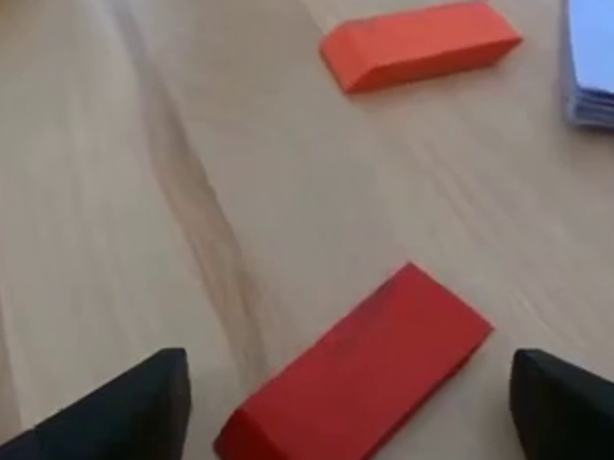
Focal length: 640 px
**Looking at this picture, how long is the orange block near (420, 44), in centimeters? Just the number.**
5.1

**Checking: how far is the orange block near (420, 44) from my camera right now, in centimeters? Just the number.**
16.3

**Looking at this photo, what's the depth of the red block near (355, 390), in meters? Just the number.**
0.106

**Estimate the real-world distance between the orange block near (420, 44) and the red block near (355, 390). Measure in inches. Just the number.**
3.9

